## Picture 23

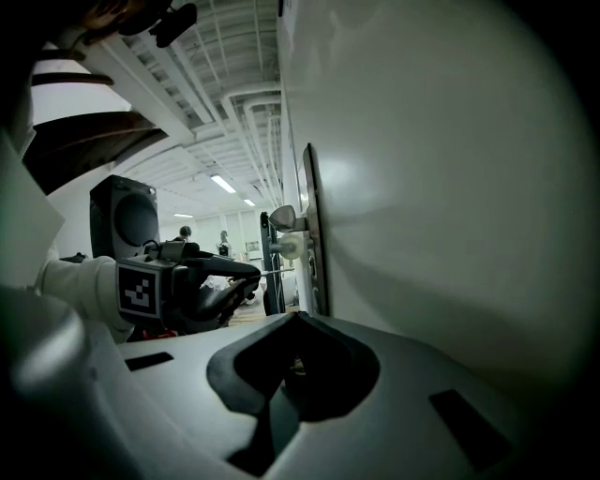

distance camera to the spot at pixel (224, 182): 269.9 cm
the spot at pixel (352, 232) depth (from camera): 12.2 cm
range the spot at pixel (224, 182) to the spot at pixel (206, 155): 72.4 cm
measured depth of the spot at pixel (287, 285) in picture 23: 240.9 cm
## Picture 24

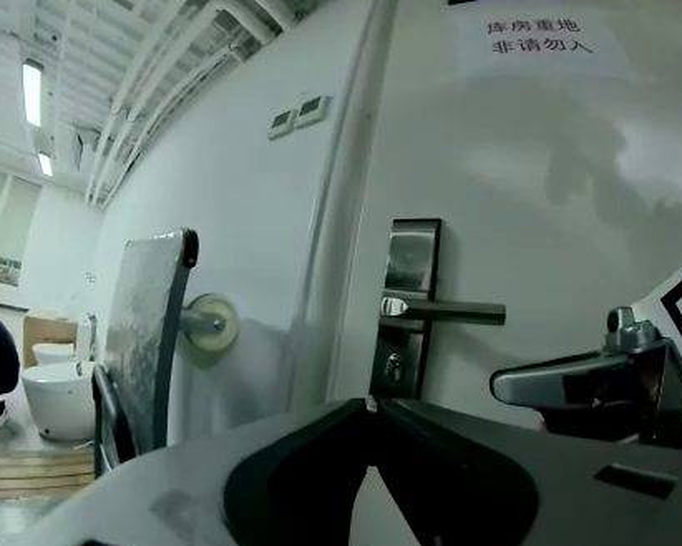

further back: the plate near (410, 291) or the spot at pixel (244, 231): The spot at pixel (244, 231)
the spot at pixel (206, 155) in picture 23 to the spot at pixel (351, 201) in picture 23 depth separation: 191.1 cm
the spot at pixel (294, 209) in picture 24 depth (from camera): 53.5 cm
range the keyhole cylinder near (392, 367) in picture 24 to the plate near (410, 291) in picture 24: 10.1 cm
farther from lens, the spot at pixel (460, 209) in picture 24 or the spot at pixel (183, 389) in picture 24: The spot at pixel (183, 389) in picture 24
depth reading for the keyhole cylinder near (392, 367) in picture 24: 30.2 cm
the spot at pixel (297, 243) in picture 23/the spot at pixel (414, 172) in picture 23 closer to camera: The spot at pixel (414, 172) in picture 23
